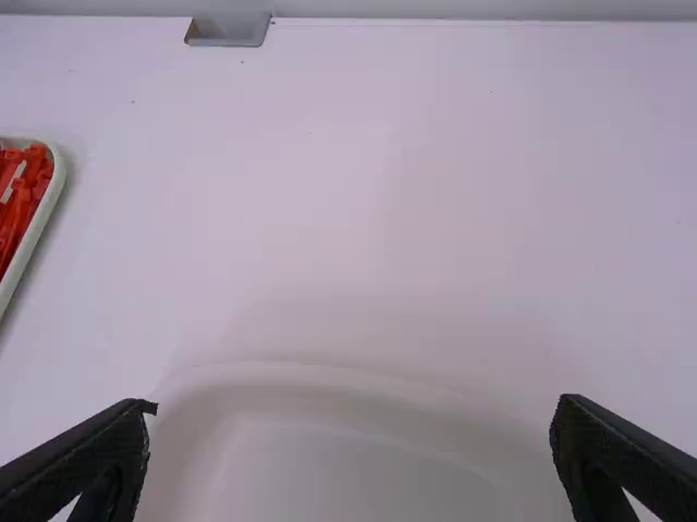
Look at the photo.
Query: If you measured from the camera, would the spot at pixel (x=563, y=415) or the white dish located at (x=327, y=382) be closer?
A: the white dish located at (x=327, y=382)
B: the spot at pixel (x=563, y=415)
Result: B
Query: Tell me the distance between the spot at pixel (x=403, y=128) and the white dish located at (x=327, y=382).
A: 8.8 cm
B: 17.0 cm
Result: B
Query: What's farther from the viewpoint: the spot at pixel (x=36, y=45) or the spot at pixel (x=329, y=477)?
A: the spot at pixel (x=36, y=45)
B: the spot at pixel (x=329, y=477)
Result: A
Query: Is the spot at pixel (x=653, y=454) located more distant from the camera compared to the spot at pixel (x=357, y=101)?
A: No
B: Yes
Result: A
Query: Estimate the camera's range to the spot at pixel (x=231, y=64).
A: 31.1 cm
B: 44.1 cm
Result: A
